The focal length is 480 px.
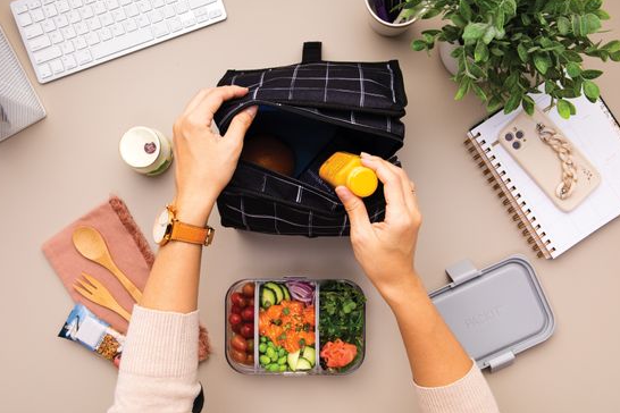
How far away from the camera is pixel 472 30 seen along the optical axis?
638mm

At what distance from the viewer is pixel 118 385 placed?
2.24 feet

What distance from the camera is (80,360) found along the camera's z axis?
915mm

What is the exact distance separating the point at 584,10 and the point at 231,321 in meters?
0.72

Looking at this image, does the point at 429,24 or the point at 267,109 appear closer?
the point at 267,109

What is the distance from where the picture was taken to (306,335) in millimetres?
856

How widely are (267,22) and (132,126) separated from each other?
0.32 m

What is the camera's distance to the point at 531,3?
0.68 m

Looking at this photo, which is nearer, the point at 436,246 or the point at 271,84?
the point at 271,84

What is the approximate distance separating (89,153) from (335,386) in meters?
0.64

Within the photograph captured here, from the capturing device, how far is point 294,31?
917 mm

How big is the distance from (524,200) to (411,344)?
37 centimetres

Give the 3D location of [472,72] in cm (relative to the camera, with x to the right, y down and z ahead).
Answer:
(24, -20, 71)

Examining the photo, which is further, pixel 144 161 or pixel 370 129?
pixel 144 161

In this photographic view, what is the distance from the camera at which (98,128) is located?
36.4 inches

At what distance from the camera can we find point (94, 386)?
2.99 ft

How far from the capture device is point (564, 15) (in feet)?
2.11

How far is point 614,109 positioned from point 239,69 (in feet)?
2.32

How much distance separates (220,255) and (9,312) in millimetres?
415

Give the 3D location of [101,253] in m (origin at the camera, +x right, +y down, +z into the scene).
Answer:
(-0.39, 0.09, 0.91)

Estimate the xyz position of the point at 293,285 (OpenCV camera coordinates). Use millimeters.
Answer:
(-29, 142, 870)
